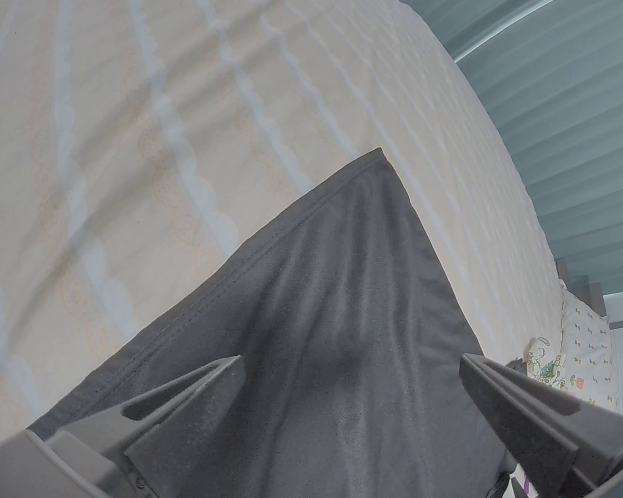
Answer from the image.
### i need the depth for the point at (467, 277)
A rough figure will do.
About 0.29m from the camera.

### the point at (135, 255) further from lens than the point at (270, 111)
nope

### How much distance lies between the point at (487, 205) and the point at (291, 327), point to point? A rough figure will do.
The distance is about 0.48m.

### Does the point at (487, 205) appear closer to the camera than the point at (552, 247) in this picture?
yep

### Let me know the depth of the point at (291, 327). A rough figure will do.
0.15m from the camera.

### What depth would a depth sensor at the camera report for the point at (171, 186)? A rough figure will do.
About 0.14m from the camera.

